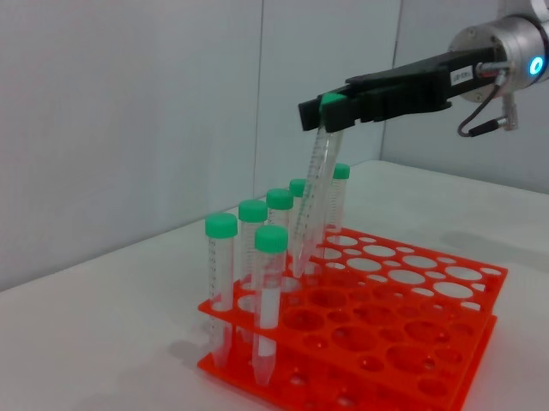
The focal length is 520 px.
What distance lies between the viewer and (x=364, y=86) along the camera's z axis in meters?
0.39

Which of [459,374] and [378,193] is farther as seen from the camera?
[378,193]

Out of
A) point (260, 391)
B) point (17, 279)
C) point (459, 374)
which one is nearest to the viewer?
point (459, 374)

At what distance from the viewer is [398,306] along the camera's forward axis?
383 mm

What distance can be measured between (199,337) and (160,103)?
0.27m

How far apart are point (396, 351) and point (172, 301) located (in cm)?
21.4

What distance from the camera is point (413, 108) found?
380 mm

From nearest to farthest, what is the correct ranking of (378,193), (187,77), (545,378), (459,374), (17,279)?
(459,374)
(545,378)
(17,279)
(187,77)
(378,193)

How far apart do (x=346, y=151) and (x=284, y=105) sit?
0.715 ft

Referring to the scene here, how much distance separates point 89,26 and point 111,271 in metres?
0.23

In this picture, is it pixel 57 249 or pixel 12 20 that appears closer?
pixel 12 20

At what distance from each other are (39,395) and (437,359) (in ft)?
0.84

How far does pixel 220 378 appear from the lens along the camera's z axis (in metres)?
0.37

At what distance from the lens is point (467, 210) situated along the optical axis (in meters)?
0.76

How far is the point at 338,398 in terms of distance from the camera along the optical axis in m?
0.35

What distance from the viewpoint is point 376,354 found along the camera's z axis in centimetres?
32.4

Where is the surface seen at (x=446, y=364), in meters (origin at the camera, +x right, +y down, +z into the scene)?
(0.108, 0.095, 0.320)

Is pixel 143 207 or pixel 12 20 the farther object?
pixel 143 207

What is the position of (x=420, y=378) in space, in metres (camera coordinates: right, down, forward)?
(0.088, 0.099, 0.307)

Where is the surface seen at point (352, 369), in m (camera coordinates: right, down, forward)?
(0.050, 0.097, 0.313)

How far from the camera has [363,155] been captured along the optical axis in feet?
3.17

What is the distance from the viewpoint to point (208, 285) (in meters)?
0.50

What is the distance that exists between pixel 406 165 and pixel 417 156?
28mm
